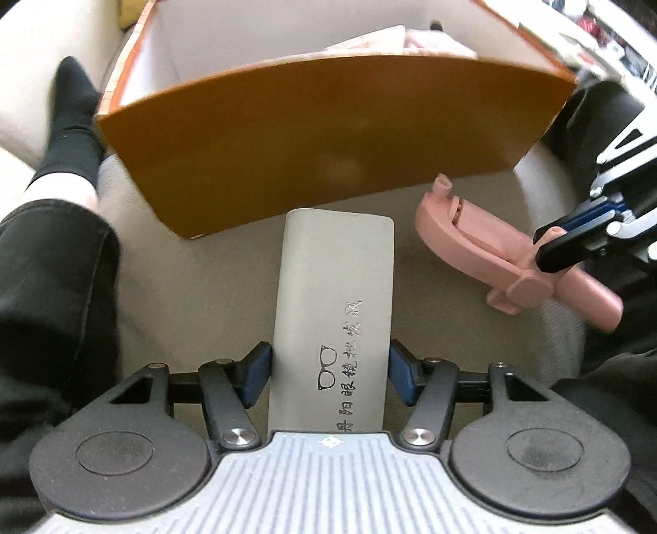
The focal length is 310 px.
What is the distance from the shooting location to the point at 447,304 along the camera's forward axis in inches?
8.81

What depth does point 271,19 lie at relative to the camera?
243 millimetres

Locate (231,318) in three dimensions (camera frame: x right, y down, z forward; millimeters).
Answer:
(-70, 32, 207)

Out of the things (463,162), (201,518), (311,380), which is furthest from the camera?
(463,162)

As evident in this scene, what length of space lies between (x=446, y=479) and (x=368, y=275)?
3.92 inches

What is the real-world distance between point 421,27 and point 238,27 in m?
0.23

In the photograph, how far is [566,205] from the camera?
261 mm

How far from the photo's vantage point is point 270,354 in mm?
133

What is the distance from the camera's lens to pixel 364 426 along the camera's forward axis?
126mm

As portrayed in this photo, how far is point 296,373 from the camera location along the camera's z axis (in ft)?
0.42

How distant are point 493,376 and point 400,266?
0.500ft

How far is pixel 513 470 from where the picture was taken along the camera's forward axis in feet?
0.15

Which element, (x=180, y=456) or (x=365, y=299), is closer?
(x=180, y=456)

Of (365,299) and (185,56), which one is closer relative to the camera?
(365,299)

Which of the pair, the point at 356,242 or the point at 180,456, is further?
the point at 356,242

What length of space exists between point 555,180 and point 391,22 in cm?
27.6

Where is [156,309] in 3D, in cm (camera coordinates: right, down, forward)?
(-13.3, 2.8, 20.6)

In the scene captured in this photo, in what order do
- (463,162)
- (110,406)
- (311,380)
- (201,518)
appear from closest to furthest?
(201,518) < (110,406) < (311,380) < (463,162)

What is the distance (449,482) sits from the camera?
0.05m

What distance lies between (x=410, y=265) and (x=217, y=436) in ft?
0.64

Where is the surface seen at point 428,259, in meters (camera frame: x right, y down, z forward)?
(0.077, -0.010, 0.234)

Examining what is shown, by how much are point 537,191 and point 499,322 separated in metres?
0.16

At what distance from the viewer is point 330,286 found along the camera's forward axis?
0.14 meters
